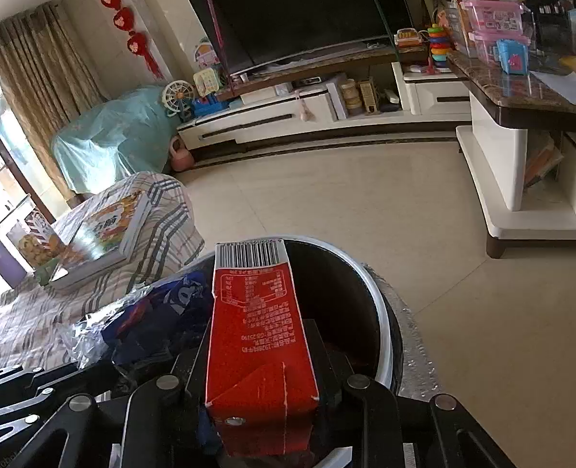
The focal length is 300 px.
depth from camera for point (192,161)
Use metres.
About 2.062 m
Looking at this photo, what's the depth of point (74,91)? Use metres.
About 2.040 m
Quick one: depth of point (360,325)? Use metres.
About 0.201 m
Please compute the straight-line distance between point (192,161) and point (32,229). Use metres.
About 1.732 m
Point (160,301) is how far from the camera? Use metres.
About 0.143 m
